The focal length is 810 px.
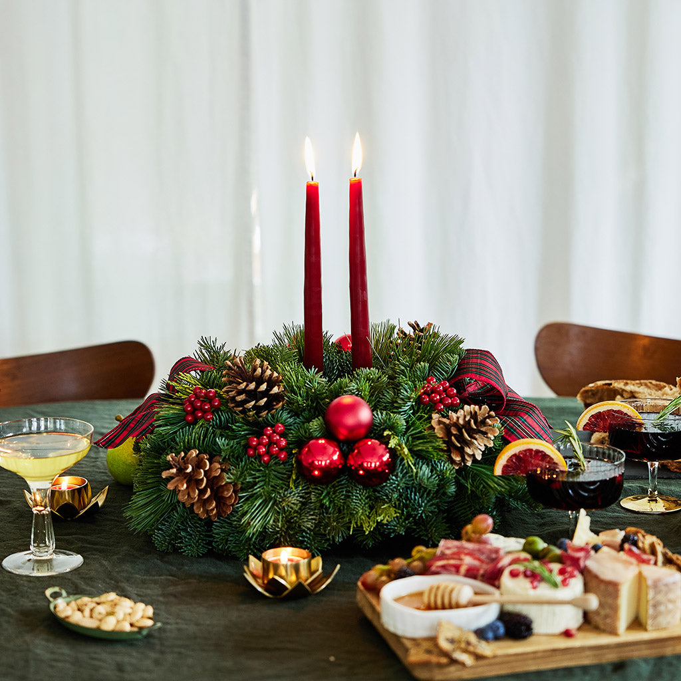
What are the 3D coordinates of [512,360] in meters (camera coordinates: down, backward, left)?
(0.08, -3.23, -0.69)

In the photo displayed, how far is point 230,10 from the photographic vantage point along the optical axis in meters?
3.04

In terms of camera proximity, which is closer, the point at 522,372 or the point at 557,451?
the point at 557,451

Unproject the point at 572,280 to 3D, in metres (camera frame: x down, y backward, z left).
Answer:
(-0.24, -3.16, -0.91)

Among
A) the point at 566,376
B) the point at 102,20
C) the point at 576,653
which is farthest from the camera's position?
the point at 102,20

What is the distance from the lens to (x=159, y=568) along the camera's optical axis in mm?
898

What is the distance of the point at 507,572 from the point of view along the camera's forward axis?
2.32ft

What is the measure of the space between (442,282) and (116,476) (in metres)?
2.17

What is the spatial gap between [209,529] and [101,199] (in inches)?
94.5

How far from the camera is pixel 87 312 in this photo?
10.3 ft

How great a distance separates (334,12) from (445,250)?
0.99m

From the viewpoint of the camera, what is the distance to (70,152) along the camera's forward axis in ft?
10.0

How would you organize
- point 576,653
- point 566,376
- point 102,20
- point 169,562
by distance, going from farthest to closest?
1. point 102,20
2. point 566,376
3. point 169,562
4. point 576,653

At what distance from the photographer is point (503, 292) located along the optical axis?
3178 mm

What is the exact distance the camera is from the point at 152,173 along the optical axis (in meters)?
3.11

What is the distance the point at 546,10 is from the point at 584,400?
6.95ft

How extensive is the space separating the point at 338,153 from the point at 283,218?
12.8 inches

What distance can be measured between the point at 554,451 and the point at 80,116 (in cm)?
265

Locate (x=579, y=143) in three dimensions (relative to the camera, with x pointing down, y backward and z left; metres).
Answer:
(-0.76, -3.11, -0.92)

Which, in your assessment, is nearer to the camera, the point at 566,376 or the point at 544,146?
the point at 566,376

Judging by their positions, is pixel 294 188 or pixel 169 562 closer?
pixel 169 562

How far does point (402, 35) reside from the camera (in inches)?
120

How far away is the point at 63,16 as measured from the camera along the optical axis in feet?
9.85
